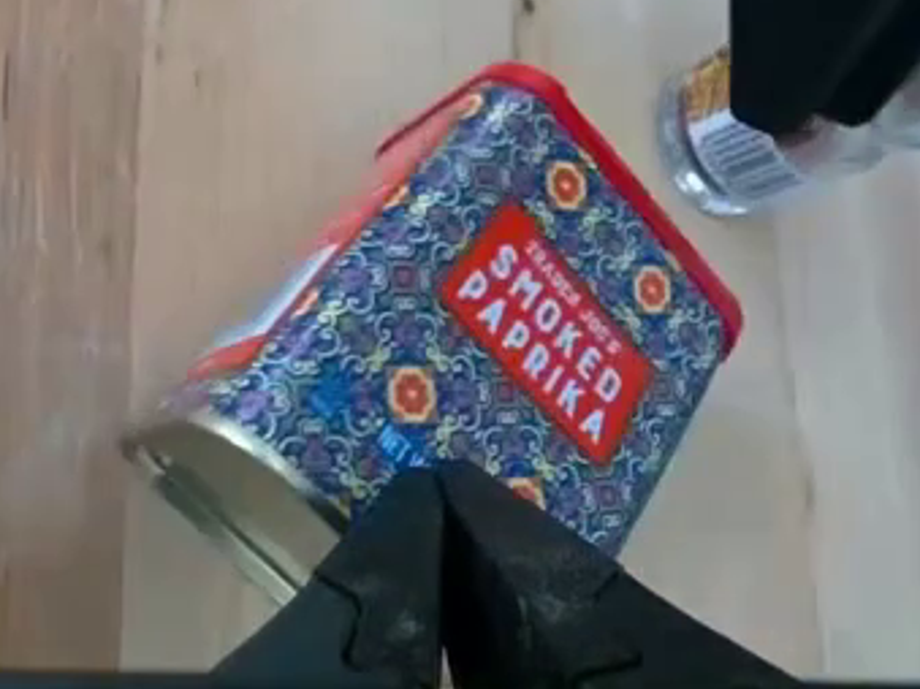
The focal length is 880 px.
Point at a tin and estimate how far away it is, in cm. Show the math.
Pixel: (497, 324)
Edge pixels: (313, 249), (627, 528)
Size in pixels = sqrt((627 - 313)^2 + (528 - 249)^2) = 420 px
Physical size ≈ 5.8 cm
Distance from the camera = focal length * physical size / size in pixels = 880 * 5.8 / 420 = 12.2 cm
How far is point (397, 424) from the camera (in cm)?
10.7
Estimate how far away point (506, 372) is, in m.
0.12
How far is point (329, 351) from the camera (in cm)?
10.6
